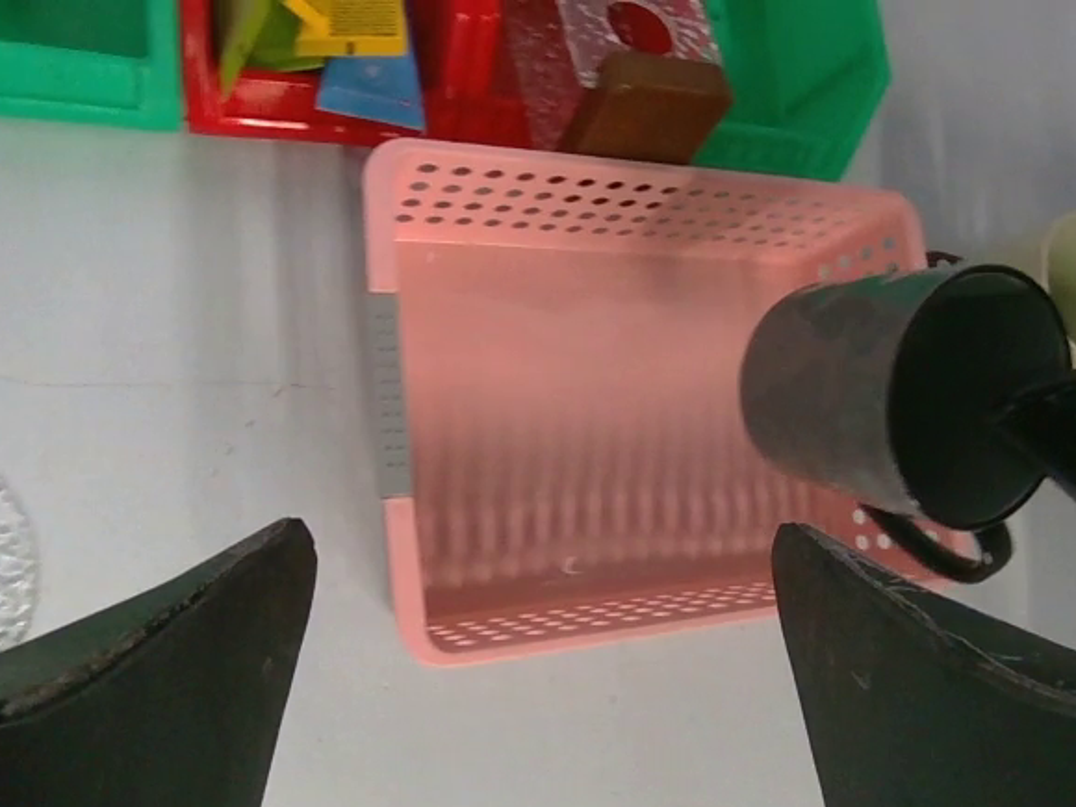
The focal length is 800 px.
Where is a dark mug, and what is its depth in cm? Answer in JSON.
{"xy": [889, 357], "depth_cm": 25.2}
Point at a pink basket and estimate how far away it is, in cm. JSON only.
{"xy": [579, 277], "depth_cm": 43.6}
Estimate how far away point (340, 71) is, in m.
0.347
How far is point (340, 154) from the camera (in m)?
0.396
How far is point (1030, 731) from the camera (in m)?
0.070
